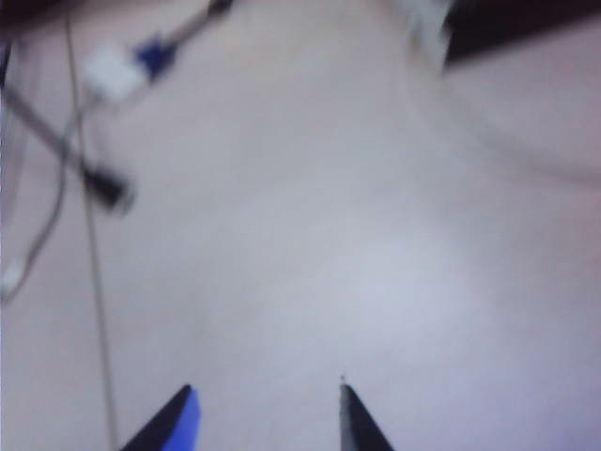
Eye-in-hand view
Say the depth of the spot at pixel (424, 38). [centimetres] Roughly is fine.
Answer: 40 centimetres
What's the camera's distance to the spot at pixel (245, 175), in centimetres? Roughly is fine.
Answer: 35 centimetres
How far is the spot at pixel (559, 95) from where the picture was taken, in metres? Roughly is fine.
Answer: 0.36 metres
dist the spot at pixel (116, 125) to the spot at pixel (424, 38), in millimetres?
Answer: 293 millimetres
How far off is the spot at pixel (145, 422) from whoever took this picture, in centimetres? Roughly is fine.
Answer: 27 centimetres
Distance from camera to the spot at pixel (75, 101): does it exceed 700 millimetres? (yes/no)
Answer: no
